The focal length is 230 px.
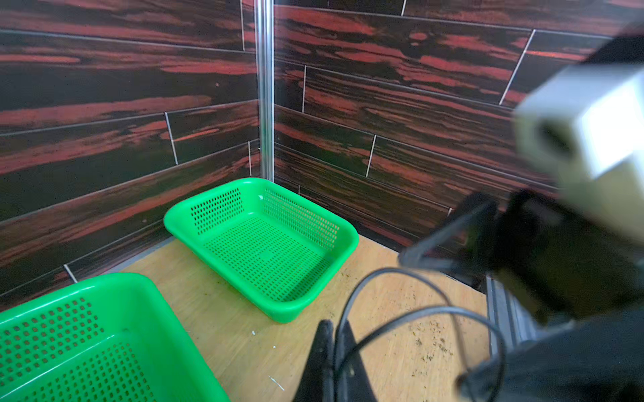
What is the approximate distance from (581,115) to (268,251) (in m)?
0.53

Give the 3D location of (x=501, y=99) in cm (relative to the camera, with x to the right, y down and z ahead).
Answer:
(32.0, -18.3, 42.1)

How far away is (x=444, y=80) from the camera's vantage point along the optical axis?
0.45 meters

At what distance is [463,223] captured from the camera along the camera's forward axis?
15.4 centimetres

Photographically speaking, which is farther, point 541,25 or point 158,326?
point 541,25

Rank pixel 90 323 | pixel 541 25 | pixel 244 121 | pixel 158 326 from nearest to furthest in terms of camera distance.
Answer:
1. pixel 158 326
2. pixel 90 323
3. pixel 541 25
4. pixel 244 121

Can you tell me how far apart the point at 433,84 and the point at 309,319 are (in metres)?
0.50

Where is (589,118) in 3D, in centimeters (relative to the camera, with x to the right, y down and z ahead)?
(10.2, -3.2, 8.9)

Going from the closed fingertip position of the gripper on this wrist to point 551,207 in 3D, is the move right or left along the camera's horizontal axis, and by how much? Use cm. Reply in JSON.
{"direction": "right", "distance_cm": 14.2}

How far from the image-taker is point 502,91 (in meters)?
0.42

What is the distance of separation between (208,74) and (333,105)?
29.3 centimetres

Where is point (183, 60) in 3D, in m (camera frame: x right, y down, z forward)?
(-0.293, -0.268, 0.449)

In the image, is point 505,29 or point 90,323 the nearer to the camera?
point 90,323

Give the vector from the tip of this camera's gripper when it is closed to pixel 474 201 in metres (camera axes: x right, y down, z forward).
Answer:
(0.103, -0.052, 0.067)

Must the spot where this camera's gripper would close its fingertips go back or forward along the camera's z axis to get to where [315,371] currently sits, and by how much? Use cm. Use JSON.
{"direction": "back", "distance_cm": 2.7}

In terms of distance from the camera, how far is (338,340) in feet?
0.27

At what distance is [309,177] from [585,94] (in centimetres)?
64.5

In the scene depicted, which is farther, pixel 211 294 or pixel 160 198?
pixel 160 198

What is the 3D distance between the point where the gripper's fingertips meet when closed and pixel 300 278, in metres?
0.41

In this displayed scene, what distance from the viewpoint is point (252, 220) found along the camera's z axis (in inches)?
24.44

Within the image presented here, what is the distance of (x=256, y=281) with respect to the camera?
472mm

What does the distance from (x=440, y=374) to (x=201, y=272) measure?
48.7 centimetres

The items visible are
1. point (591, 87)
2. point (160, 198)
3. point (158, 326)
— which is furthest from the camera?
point (160, 198)

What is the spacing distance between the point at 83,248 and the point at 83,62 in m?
0.30

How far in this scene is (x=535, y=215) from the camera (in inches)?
5.83

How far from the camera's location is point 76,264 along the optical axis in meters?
0.41

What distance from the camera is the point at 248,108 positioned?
2.085ft
